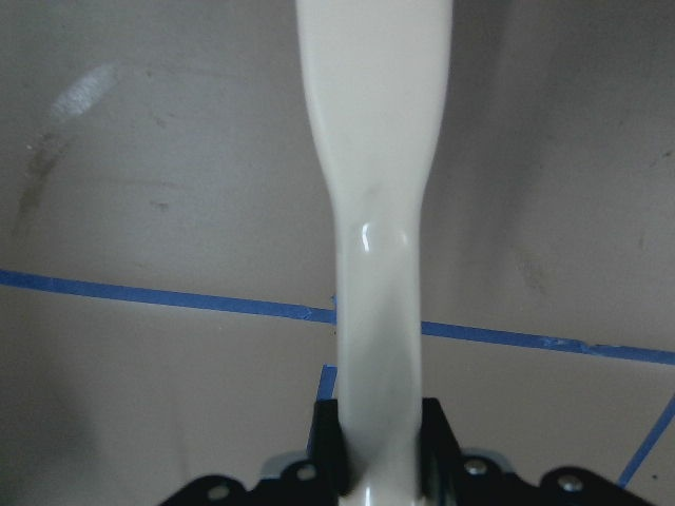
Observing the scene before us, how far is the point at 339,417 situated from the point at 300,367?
0.17 metres

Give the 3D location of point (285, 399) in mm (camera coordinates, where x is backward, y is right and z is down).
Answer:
(-318, -35, 95)

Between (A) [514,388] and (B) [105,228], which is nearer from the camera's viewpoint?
(B) [105,228]

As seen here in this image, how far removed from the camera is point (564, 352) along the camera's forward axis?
1.012 ft

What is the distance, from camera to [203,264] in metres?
0.27

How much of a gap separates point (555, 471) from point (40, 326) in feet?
0.94

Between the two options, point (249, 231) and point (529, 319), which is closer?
point (249, 231)

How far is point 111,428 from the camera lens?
1.069 ft

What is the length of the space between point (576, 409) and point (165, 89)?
32.0cm

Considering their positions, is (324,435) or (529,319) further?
(529,319)

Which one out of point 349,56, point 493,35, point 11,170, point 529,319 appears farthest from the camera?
point 529,319

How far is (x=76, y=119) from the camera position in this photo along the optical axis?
0.766 feet

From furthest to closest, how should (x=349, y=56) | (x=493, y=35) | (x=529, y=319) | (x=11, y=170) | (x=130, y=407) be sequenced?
(x=130, y=407), (x=529, y=319), (x=11, y=170), (x=493, y=35), (x=349, y=56)

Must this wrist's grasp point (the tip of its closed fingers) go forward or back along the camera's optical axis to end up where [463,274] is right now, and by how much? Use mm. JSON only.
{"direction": "forward", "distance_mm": 120}

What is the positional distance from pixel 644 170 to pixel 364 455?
216mm

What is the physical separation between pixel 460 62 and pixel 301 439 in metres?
0.26

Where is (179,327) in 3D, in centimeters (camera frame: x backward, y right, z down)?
(-29.0, -9.5, 4.4)

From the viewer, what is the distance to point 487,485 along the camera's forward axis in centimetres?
10.7

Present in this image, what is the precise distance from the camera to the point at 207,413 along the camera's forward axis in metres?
0.32

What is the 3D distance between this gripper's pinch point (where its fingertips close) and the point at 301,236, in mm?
128

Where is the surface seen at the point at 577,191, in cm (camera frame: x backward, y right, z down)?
(-25.9, 12.5, -3.3)

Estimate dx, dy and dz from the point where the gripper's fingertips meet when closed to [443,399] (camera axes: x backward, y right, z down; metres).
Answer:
(-0.163, 0.056, 0.038)

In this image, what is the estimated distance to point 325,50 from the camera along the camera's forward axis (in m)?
0.13

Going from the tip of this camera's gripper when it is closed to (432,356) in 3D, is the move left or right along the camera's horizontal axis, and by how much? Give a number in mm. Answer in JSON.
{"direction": "right", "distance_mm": 46}

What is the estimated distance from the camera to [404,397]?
0.14 m

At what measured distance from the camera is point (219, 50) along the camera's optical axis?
0.22m

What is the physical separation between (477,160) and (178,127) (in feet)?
0.49
